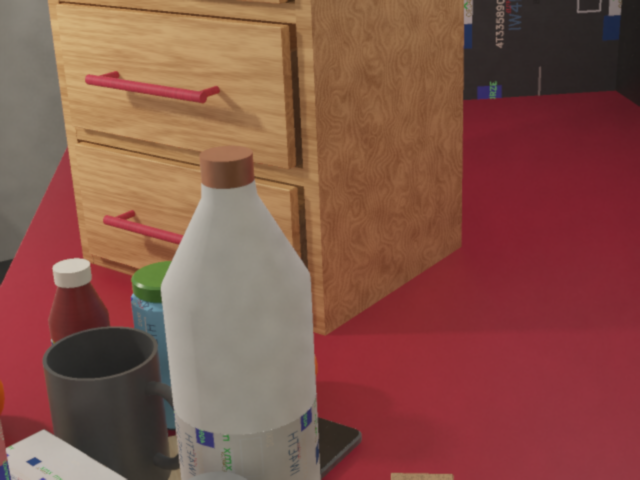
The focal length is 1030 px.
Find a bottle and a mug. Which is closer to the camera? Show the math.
Bottle: pixel (240, 335), depth ≈ 57.4 cm
Mug: pixel (111, 404), depth ≈ 76.2 cm
Comparison: 57.4 < 76.2
Closer to the camera: bottle
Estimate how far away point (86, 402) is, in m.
0.76
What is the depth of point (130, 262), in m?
1.18
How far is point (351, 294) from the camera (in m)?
1.07
